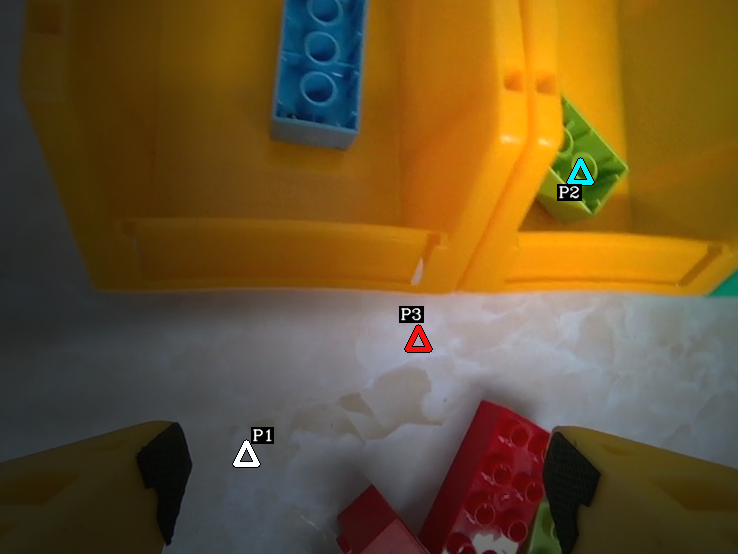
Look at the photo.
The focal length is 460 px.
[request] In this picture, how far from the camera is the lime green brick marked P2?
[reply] About 20.0 cm.
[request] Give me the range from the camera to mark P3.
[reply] About 19.4 cm.
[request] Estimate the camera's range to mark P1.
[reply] About 17.3 cm.
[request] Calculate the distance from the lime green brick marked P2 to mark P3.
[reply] About 10.4 cm.
